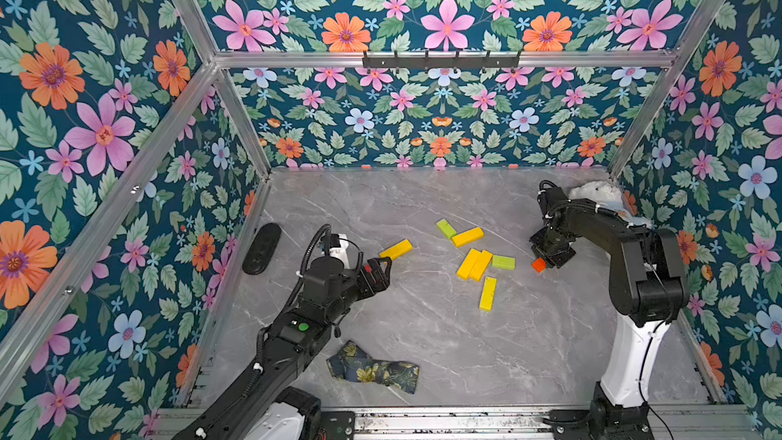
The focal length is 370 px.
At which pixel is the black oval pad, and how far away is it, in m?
(265, 237), 1.014 m
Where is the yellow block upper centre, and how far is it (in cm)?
(474, 234), 105.4 cm
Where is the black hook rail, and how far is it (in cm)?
(396, 61), 93.5 cm
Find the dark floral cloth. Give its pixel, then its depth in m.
(351, 362), 0.806 m
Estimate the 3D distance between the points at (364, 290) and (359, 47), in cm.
61.2
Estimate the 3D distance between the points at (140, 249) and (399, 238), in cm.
59.4
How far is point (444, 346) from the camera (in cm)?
86.5
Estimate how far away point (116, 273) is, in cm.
68.7
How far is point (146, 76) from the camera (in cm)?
75.3
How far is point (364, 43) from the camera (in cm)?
93.2
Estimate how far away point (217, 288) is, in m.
1.011
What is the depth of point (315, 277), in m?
0.599
